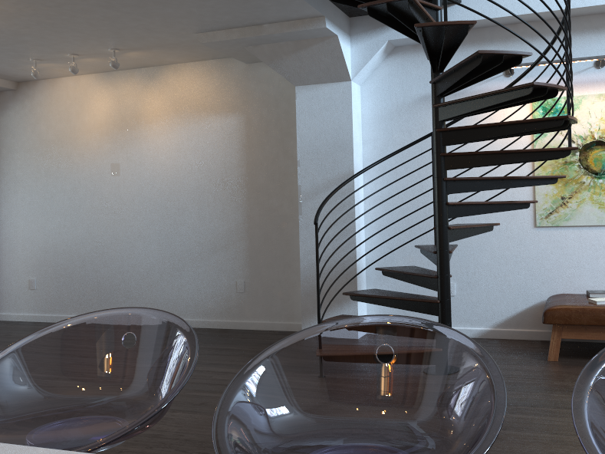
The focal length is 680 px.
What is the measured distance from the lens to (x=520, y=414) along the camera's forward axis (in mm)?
4085

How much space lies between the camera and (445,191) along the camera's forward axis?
5.14 metres

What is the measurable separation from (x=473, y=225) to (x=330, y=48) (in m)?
2.23

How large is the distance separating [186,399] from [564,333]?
3.01 meters

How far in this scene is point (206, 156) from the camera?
7.62m

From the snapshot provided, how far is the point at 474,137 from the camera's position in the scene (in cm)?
497

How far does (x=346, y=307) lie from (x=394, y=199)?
3.86 ft

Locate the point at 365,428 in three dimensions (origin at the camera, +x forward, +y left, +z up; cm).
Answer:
(139, -13, -41)

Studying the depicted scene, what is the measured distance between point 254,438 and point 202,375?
4228 millimetres

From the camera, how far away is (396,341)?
4.68ft

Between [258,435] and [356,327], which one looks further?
[356,327]

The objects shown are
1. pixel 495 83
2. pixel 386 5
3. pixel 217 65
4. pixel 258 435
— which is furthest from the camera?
pixel 217 65

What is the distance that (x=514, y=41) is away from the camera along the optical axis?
634cm

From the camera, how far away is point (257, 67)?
7.36m

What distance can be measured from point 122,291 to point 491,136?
495 centimetres

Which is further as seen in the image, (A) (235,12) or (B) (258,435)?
(A) (235,12)

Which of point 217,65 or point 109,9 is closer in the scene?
point 109,9

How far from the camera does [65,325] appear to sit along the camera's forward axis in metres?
1.71

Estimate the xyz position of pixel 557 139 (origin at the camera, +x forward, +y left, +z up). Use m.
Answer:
(6.21, -2.37, 0.81)

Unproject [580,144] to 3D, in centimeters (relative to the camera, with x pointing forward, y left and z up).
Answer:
(614, -256, 76)

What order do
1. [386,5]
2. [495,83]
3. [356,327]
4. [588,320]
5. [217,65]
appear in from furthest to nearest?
[217,65]
[495,83]
[588,320]
[386,5]
[356,327]

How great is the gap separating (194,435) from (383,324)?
2.78 m

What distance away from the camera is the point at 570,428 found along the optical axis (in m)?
3.80
